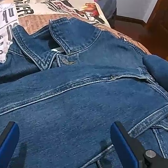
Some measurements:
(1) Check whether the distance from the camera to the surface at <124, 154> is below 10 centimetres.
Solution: Yes
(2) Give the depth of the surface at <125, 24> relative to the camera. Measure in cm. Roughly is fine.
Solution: Approximately 191 centimetres.
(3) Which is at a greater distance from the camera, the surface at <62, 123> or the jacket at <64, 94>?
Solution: My answer is the jacket at <64, 94>.
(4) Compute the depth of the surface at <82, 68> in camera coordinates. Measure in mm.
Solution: Looks like 233 millimetres.
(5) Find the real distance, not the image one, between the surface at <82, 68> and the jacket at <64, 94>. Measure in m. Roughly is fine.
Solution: I'd say 0.06 metres.
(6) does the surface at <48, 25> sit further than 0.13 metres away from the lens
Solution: Yes
